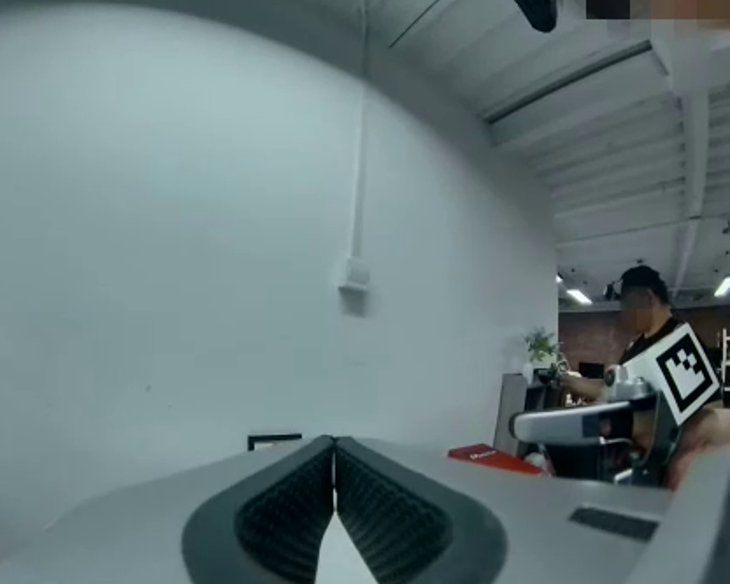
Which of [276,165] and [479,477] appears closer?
[479,477]

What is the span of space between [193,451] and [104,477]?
0.24 metres

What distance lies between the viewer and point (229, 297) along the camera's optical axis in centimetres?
60.5

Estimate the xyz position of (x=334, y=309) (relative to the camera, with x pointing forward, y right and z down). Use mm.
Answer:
(780, -90, 52)

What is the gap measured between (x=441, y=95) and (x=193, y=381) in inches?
68.67

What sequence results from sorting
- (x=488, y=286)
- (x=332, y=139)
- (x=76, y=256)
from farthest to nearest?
(x=488, y=286), (x=332, y=139), (x=76, y=256)

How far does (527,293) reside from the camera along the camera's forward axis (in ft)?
5.27

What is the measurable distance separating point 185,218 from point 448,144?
123.6 cm

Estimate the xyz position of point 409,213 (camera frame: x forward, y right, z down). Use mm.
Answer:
(1013, 175, -303)

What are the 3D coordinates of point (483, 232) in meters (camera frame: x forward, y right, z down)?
(1.332, 0.611, -0.308)

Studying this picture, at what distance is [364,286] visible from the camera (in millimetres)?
797

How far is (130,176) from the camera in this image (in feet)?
1.56

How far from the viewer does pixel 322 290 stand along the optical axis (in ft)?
2.50

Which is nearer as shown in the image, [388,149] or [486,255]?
[388,149]

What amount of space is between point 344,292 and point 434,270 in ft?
1.42

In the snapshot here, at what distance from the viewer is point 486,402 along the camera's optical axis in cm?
123.9

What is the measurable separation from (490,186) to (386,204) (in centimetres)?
87.1

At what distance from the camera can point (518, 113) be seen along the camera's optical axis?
1.44 meters

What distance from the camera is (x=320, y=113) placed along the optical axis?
32.31 inches

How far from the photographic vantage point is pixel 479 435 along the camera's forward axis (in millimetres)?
1192

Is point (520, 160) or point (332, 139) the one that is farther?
point (520, 160)

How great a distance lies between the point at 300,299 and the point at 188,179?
0.44 m

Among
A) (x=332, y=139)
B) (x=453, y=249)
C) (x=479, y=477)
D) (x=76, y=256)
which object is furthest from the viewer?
(x=453, y=249)
